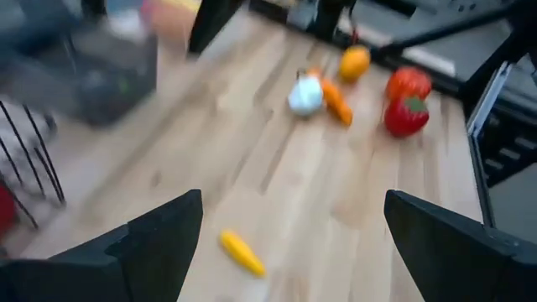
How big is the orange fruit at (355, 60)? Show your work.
Real size ≈ 7.3 cm
Edges: (348, 82), (360, 46)
Apparent size = √((360 − 348)² + (82 − 46)²) = 38 px
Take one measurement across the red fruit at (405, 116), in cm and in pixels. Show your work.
Real size ≈ 6.1 cm
Edges: (401, 100), (411, 134)
Apparent size = √((411 − 401)² + (134 − 100)²) = 35 px
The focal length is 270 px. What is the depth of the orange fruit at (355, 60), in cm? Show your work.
Depth = focal length × real size ÷ apparent size = 270 × 7.3 ÷ 38 = 51.9 cm
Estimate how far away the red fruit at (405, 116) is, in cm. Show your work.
Depth = focal length × real size ÷ apparent size = 270 × 6.1 ÷ 35 = 47.1 cm
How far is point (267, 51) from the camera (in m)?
0.554
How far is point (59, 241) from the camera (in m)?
0.265
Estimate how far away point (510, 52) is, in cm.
52.2
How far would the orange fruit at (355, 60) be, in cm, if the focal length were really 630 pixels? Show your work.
Depth = focal length × real size ÷ apparent size = 630 × 7.3 ÷ 38 = 121.0 cm
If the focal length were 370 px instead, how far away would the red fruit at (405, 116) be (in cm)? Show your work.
Depth = focal length × real size ÷ apparent size = 370 × 6.1 ÷ 35 = 64.5 cm
